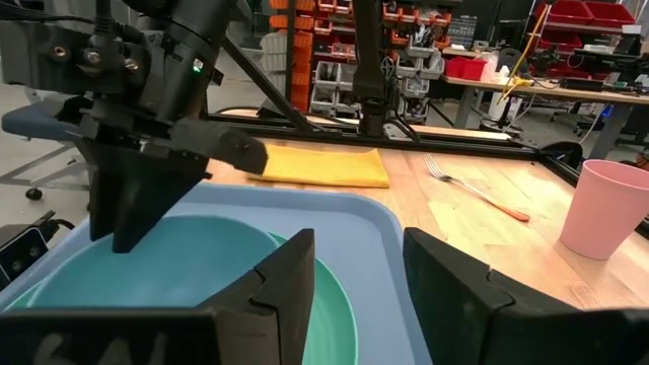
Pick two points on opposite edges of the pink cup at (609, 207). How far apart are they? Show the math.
Real span ≈ 12.4 cm
Opposite edges: (593, 257), (624, 164)
Span in the image = √((624 - 593)² + (257 - 164)²) = 98 px
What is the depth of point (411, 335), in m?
0.28
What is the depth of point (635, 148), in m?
3.25
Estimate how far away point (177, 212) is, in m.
0.41
